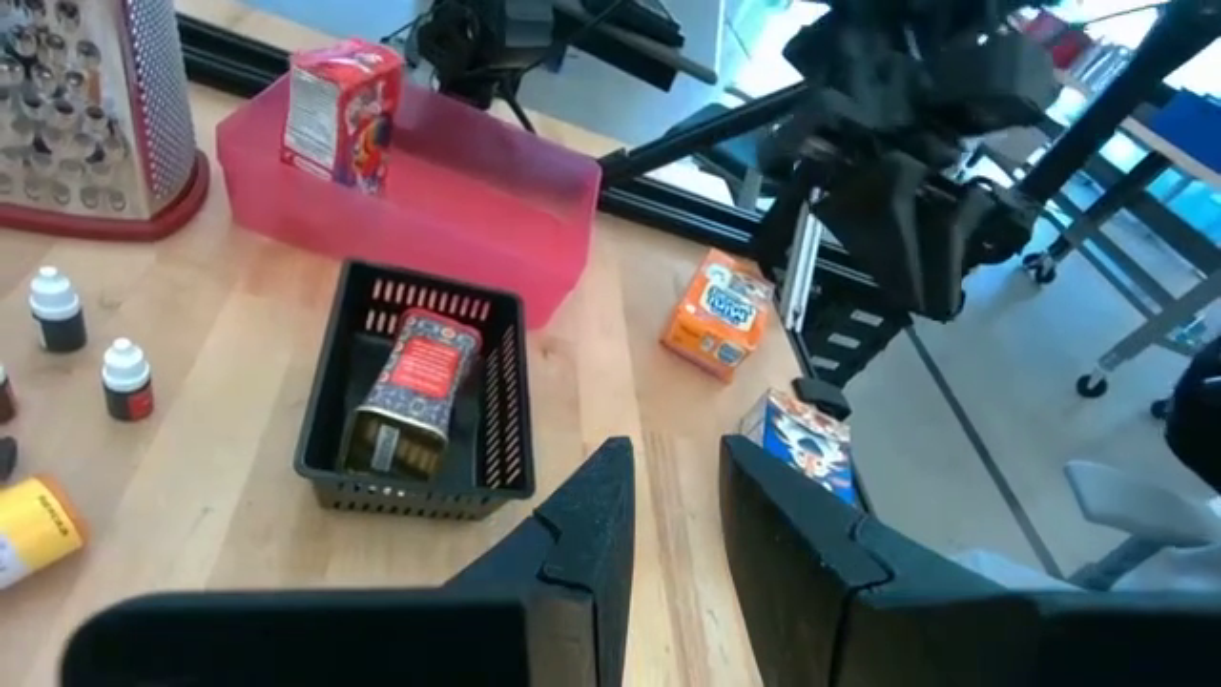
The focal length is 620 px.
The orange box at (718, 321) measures seven centimetres across.
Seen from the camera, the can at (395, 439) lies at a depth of thirty centimetres.
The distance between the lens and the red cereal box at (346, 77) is thirty-eight centimetres.
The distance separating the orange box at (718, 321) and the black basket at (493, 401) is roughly twenty-one centimetres.
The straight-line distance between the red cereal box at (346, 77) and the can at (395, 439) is twenty-four centimetres.
